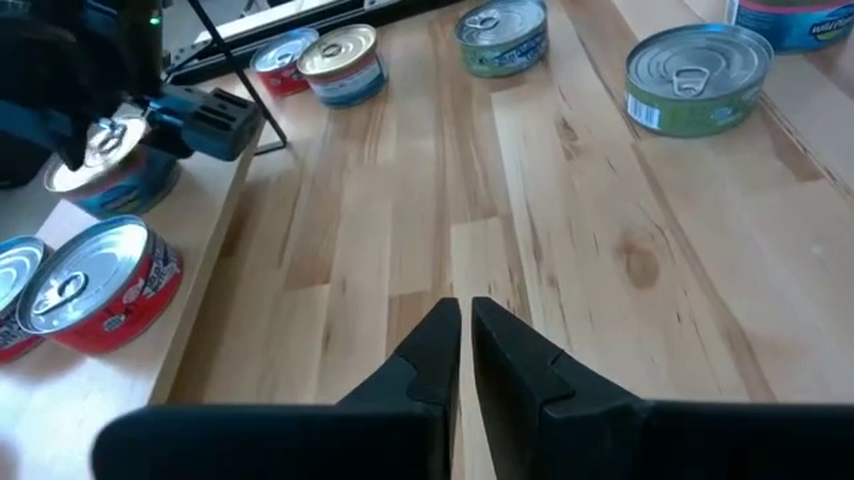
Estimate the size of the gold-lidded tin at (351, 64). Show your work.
Physical size ≈ 7.3 cm
Edges: (307, 79), (378, 56)
Size in pixels = √((378 − 307)² + (79 − 56)²) = 75 px
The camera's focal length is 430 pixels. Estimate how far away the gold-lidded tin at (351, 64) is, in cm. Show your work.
Depth = focal length × physical size ÷ size in pixels = 430 × 7.3 ÷ 75 = 41.9 cm
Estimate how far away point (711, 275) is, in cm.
22.9
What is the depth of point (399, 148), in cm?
37.4
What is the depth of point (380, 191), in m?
0.348
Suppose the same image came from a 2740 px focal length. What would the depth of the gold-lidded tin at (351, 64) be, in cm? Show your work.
Depth = focal length × physical size ÷ size in pixels = 2740 × 7.3 ÷ 75 = 266.7 cm
